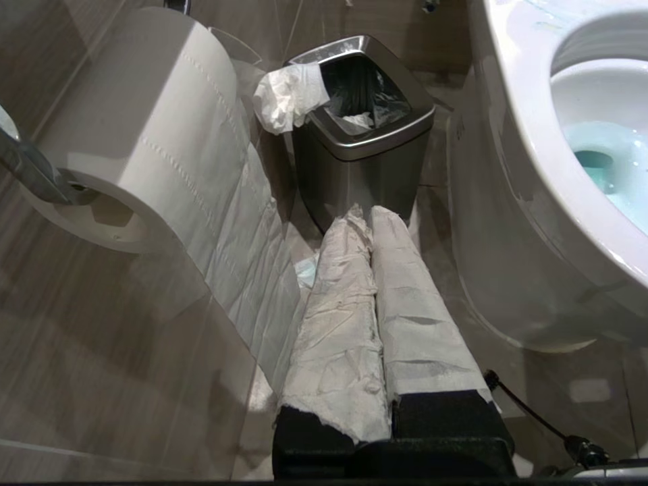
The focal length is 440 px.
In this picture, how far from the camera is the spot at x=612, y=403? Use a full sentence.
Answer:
The camera is separated from the spot at x=612, y=403 by 687 millimetres.
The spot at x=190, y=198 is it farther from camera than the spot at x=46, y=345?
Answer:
no
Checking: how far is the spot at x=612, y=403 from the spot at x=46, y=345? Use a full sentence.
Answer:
The distance separating the spot at x=612, y=403 and the spot at x=46, y=345 is roughly 783 millimetres.
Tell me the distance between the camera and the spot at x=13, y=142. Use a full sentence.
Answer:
The picture puts the spot at x=13, y=142 at a depth of 136 millimetres.
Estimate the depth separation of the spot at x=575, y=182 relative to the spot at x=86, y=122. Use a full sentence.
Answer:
The range offset of the spot at x=575, y=182 beyond the spot at x=86, y=122 is 235 millimetres.
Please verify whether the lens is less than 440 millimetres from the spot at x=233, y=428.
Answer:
no
